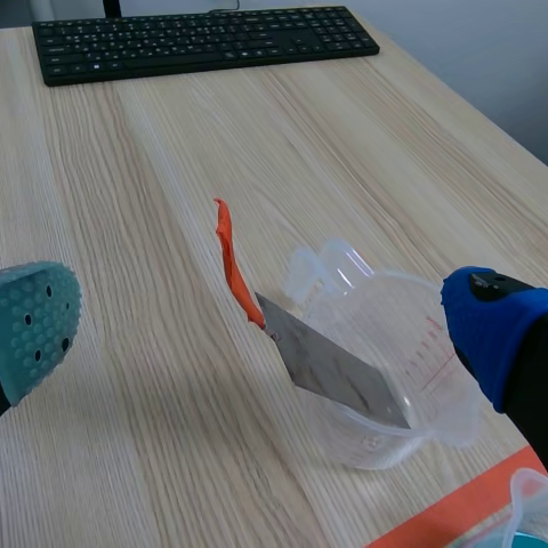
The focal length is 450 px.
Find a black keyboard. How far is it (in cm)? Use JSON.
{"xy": [206, 39], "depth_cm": 55.2}
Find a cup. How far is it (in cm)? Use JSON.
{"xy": [393, 370], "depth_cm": 28.4}
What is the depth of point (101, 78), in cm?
48.5
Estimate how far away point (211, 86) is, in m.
0.513
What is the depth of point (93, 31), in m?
0.521
